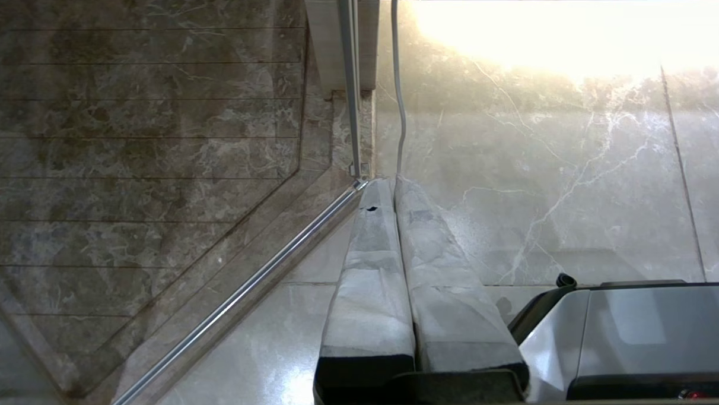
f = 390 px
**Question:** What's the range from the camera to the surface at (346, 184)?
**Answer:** 26.5 inches.

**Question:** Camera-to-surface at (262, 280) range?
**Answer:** 24.9 inches.

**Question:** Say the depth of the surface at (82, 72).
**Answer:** 29.9 inches.

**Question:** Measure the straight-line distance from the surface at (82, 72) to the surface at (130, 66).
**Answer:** 3.7 inches.

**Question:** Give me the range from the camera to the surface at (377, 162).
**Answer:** 28.3 inches.

